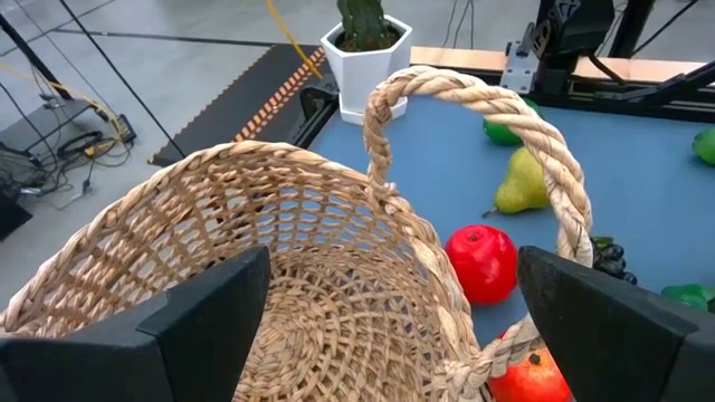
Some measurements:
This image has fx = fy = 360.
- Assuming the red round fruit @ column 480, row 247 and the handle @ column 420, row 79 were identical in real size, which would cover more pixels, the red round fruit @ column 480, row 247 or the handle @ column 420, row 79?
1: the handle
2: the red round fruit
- 1
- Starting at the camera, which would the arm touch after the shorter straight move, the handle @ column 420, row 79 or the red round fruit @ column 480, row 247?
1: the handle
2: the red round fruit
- 1
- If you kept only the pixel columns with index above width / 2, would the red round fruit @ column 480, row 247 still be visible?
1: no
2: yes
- 2
